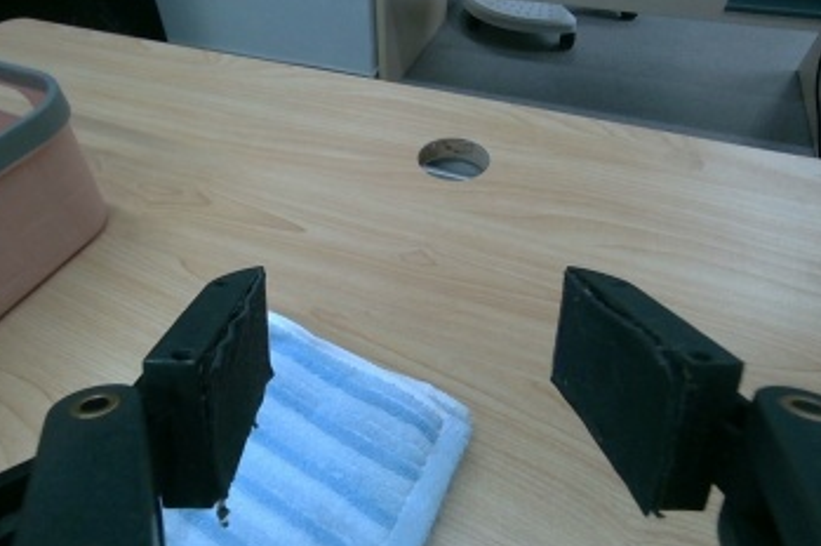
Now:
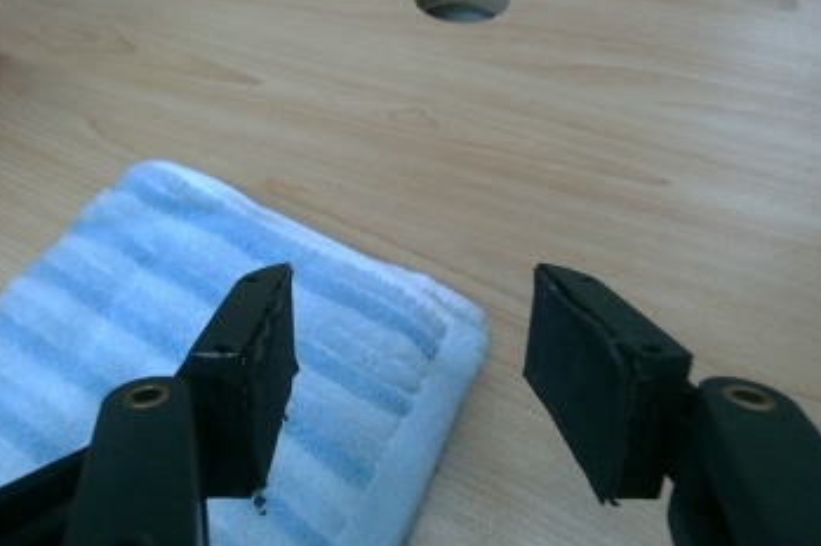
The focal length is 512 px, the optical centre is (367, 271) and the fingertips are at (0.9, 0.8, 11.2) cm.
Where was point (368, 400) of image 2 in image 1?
[392, 470]
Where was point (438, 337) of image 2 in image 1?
[437, 428]
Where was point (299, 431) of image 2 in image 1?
[347, 492]
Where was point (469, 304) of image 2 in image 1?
[458, 404]
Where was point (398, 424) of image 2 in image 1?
[413, 486]
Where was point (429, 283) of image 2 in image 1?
[431, 390]
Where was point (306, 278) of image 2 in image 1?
[349, 387]
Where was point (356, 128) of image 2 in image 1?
[376, 267]
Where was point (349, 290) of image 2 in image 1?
[378, 396]
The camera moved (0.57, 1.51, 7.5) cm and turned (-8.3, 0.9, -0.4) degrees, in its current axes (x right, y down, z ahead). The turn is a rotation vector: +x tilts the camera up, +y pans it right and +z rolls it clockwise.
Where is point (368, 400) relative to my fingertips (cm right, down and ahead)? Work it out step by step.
Match in image 1: (392, 470)
Lens distortion: small
Without the rotation = (392, 470) rotated by (8.3, -0.9, 0.4) degrees = (382, 389)
Parallax in x = 382 - 368 = 14 px
Pixels from centre = 382 - 367 = 15 px
Depth = (focal length × move right - pixels from centre × move ahead) / parallax = (512 × 0.57 - 15 × 7.5) / 14 = (291.84 - 112.5) / 14 = 179.34 / 14 = 12.8 cm
Right of the camera = (x - centre x) × depth / focal length = (368 - 367) × 12.8 / 512 = 0.0 cm
Down from the camera = (y - centre y) × depth / focal length = (400 - 271) × 12.8 / 512 = 3.2 cm
Offset = (right, down, depth) - fingertips = (0.0, 3.2, 12.8) - (0.9, 0.8, 11.2) = (-0.9, 2.4, 1.6) cm
Between the fingers? no
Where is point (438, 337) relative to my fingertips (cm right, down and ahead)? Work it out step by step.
Match in image 1: (437, 428)
Lens distortion: small
Without the rotation = (437, 428) rotated by (8.3, -0.9, 0.4) degrees = (426, 350)
Parallax in y = 350 - 337 = 13 px
Pixels from centre = 350 - 271 = 79 px
Depth = (focal length × move down - pixels from centre × move ahead) / parallax = (512 × 1.51 - 79 × 7.5) / 13 = (773.12 - 592.5) / 13 = 180.62 / 13 = 13.9 cm
Right of the camera = (x - centre x) × depth / focal length = (438 - 367) × 13.9 / 512 = 1.9 cm
Down from the camera = (y - centre y) × depth / focal length = (337 - 271) × 13.9 / 512 = 1.8 cm
Offset = (right, down, depth) - fingertips = (1.9, 1.8, 13.9) - (0.9, 0.8, 11.2) = (1.0, 1.0, 2.7) cm
Between the fingers? no
